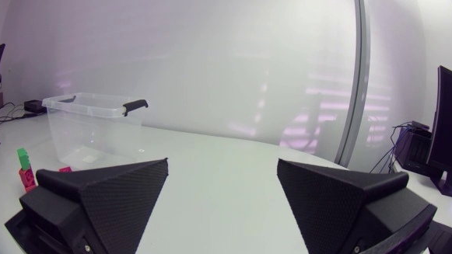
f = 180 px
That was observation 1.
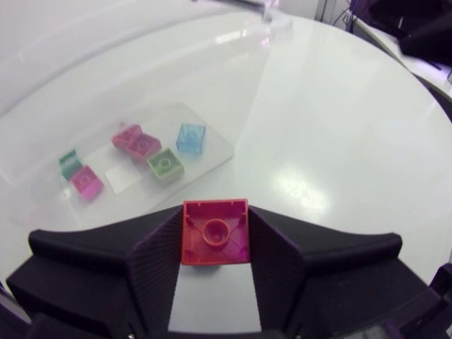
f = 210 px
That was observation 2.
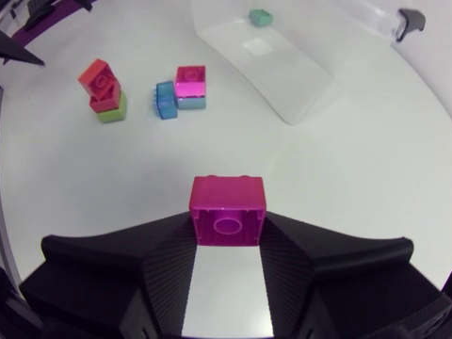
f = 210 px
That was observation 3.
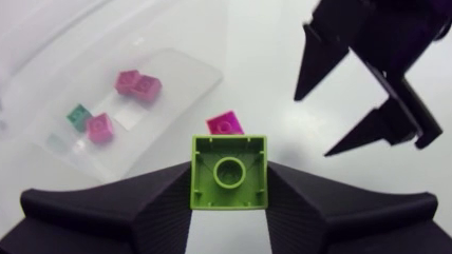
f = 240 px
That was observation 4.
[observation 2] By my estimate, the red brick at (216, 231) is 10 cm from the camera.
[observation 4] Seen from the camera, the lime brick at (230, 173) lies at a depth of 11 cm.
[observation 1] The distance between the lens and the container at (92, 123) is 29 cm.
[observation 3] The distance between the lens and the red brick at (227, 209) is 9 cm.
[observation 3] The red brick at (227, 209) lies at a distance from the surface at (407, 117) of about 39 cm.
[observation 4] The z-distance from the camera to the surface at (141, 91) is 22 cm.
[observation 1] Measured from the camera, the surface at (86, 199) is 4 cm away.
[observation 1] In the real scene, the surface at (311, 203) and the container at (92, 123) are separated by 39 cm, point to point.
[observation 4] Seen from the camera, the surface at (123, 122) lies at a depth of 23 cm.
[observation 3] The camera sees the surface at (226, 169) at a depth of 22 cm.
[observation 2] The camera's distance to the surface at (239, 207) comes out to 10 cm.
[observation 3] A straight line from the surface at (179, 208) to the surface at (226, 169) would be 6 cm long.
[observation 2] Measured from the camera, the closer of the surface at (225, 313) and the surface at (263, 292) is the surface at (263, 292).
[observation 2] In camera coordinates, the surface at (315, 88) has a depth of 37 cm.
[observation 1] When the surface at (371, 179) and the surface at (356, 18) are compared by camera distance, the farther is the surface at (356, 18).
